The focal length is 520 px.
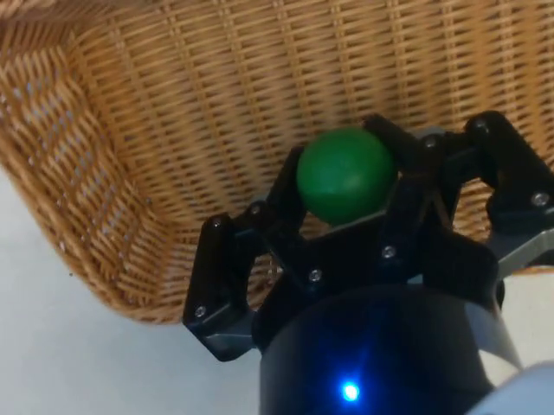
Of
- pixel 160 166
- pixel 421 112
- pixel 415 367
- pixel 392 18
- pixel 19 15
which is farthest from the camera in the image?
pixel 160 166

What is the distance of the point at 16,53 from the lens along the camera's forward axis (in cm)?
24.2

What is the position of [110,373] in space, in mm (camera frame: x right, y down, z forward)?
(-137, 128, 431)

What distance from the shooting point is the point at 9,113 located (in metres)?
0.243

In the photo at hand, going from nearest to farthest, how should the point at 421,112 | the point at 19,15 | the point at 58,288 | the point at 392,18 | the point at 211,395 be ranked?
the point at 19,15 → the point at 392,18 → the point at 421,112 → the point at 58,288 → the point at 211,395

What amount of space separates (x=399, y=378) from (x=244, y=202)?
212 mm

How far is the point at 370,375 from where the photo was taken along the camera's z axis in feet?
0.347

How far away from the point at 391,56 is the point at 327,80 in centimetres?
3.2

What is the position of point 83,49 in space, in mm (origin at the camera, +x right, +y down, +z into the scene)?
(-98, -85, 268)

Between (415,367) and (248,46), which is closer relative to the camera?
(415,367)

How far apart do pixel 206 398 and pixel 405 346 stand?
1.183 feet

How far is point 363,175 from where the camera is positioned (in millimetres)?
191

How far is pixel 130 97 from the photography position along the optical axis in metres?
0.279

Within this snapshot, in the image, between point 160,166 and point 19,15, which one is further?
point 160,166

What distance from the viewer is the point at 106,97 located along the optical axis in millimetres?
279

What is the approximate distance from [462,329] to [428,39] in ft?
0.576

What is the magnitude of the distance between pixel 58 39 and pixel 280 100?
0.372 ft

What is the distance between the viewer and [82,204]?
28.1cm

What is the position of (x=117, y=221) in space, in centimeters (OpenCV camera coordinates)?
(-9.1, 0.3, 29.9)

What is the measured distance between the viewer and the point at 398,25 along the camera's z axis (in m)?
0.247

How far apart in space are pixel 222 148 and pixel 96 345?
0.216m

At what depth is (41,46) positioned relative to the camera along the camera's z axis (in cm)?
25.4

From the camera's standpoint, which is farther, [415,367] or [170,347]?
[170,347]
